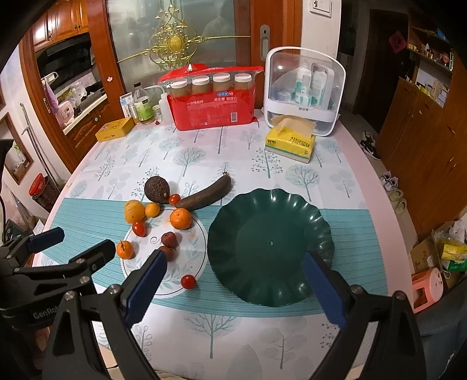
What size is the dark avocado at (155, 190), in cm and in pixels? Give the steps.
Real size ~ 5.9 cm
Edges: (153, 202), (160, 176)
Size in pixels = sqrt((160 - 153)**2 + (202 - 176)**2) = 27 px
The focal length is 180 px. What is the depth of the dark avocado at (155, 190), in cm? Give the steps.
Distance from the camera = focal length * real size / size in pixels = 180 * 5.9 / 27 = 39.3 cm
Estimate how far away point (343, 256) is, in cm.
30.5
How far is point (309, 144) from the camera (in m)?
0.44
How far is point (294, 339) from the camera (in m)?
0.22
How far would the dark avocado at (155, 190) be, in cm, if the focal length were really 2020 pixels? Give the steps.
Distance from the camera = focal length * real size / size in pixels = 2020 * 5.9 / 27 = 441.4 cm
